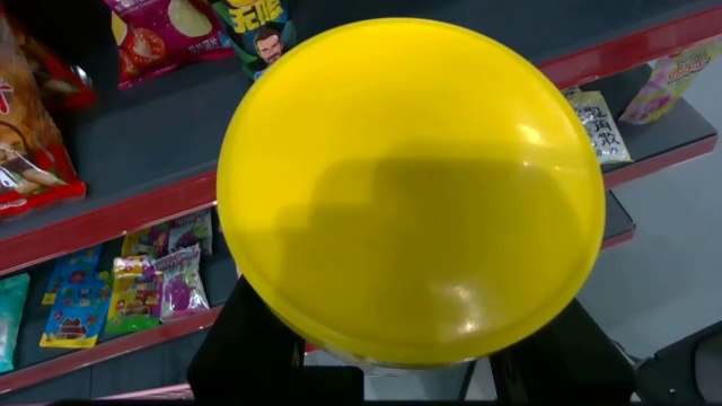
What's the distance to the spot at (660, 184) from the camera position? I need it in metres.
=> 1.153 metres from the camera.
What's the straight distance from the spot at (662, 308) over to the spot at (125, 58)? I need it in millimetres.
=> roughly 1370 millimetres
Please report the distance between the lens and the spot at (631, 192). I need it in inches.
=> It's roughly 45.4 inches from the lens.
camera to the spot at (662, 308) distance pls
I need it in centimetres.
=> About 104.0 centimetres from the camera.
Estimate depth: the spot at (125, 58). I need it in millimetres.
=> 451 millimetres from the camera.
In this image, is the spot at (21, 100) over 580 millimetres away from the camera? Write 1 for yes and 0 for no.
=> 0
